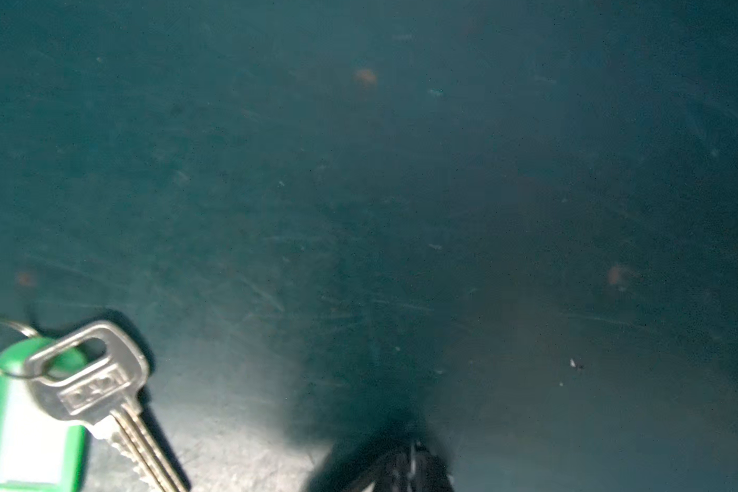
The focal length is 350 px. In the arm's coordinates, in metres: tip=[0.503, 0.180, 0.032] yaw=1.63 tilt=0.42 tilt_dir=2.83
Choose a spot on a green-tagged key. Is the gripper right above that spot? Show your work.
Green-tagged key: pixel (27, 464)
Spot straight below the gripper: (406, 455)
Error right in the picture ≈ -0.101 m
Error up in the picture ≈ 0.007 m, after correcting for the viewing angle (in raw pixels, the point is below the landing spot)
Picture right, in the arm's axes = (cos(yaw), sin(yaw)) = (cos(1.63), sin(1.63)) = (-0.059, 0.998)
Picture up, in the arm's axes = (-sin(yaw), cos(yaw)) = (-0.998, -0.059)
Move = error right × picture right + error up × picture up = -0.101 × (-0.059, 0.998) + 0.007 × (-0.998, -0.059) = (-0.001, -0.101) m
New position = tip + move = (0.503, 0.180) + (-0.001, -0.101) = (0.502, 0.079) m
Distance to move = √((-0.001)² + (-0.101)²) = 0.101 m
Lined up (within 0.02 m)? 0.101 ≥ 0.02, so no
